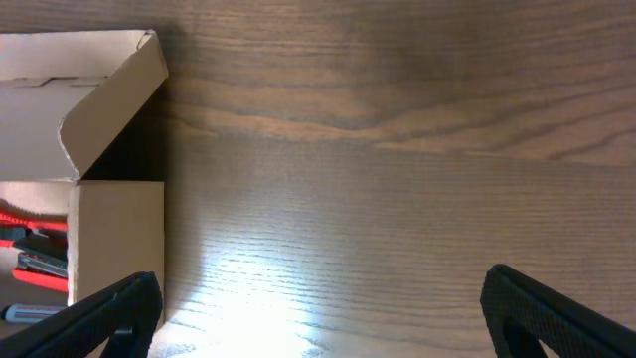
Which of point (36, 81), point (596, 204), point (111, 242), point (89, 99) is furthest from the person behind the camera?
point (36, 81)

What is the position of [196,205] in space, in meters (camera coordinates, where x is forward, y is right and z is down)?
(0.291, -0.108, 0.025)

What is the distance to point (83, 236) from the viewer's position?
0.202 metres

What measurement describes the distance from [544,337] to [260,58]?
27.5 cm

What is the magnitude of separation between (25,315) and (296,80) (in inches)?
13.00

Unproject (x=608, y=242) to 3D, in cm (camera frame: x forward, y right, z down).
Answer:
(25.9, 23.9, 5.2)

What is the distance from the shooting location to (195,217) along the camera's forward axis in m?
0.292

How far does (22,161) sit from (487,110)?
33.8cm

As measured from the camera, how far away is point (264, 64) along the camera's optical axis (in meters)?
0.284

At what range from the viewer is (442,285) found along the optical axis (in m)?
0.272

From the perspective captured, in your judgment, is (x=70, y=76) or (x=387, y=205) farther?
(x=70, y=76)

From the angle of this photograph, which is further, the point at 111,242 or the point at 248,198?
the point at 248,198

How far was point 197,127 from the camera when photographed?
29.0 centimetres

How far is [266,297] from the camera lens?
0.939 ft

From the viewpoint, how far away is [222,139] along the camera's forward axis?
288mm

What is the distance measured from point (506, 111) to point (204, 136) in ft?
0.854

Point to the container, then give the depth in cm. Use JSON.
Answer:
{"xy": [113, 234], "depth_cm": 22.9}

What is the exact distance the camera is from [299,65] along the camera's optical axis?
0.922 ft
